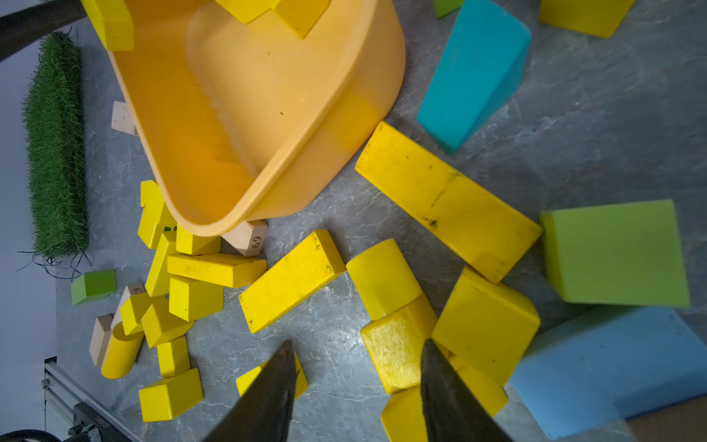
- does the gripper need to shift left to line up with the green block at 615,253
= no
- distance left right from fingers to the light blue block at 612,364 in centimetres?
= right by 9.4
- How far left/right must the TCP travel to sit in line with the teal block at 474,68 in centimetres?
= right by 4.8
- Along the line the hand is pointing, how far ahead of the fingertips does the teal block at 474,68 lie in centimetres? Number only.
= 5.3
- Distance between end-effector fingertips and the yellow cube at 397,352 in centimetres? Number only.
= 2.9
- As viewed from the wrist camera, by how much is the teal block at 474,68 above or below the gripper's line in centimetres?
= up by 9.2
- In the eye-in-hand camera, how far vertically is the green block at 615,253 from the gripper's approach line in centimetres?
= up by 4.2
